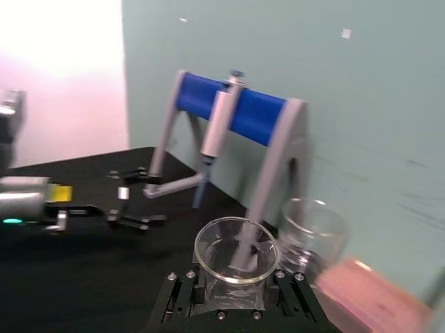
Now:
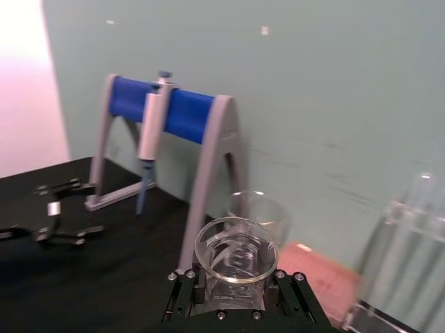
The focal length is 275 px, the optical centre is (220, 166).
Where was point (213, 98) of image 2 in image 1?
[285, 101]
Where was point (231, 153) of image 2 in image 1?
[296, 158]
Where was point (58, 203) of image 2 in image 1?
[127, 189]
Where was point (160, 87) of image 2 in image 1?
[230, 85]
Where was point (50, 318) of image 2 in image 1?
[110, 293]
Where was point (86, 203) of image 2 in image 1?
[145, 190]
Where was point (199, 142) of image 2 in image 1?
[265, 144]
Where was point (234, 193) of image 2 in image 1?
[293, 199]
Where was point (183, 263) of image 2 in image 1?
[235, 263]
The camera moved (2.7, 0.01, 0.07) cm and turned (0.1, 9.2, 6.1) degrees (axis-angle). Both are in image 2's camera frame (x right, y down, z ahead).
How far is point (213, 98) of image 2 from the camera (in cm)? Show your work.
Match in image 1: (285, 101)
Lens distortion: small
With the camera's turn undone = (285, 101) rotated by (-0.1, -9.2, -6.1) degrees = (233, 99)
Shift in x = 233 - 213 = 20 px
Pixels from centre = 233 - 220 = 13 px
Depth = (focal length × move right - pixels from centre × move ahead) / shift = (275 × 2.7 - 13 × 0.07) / 20 = (742.5 - 0.91) / 20 = 741.59 / 20 = 37.1 cm
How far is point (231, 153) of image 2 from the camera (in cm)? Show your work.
Match in image 1: (296, 158)
Lens distortion: small
With the camera's turn undone = (296, 158) rotated by (-0.1, -9.2, -6.1) degrees = (249, 153)
Shift in x = 249 - 231 = 18 px
Pixels from centre = 249 - 220 = 29 px
Depth = (focal length × move right - pixels from centre × move ahead) / shift = (275 × 2.7 - 29 × 0.07) / 18 = (742.5 - 2.03) / 18 = 740.47 / 18 = 41.1 cm
